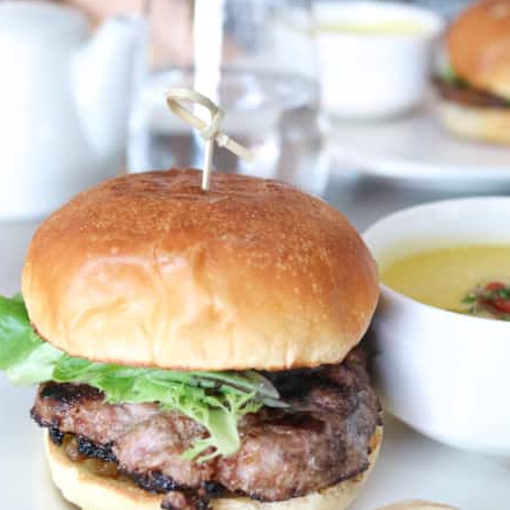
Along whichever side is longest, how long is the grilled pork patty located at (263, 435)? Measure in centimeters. 10.3 centimeters
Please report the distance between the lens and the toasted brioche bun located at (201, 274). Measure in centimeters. 45.4 centimeters
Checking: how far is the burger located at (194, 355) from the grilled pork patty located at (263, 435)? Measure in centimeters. 3.7 centimeters
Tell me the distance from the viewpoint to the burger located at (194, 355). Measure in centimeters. 45.3 centimeters
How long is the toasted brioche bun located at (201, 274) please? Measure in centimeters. 11.0 centimeters
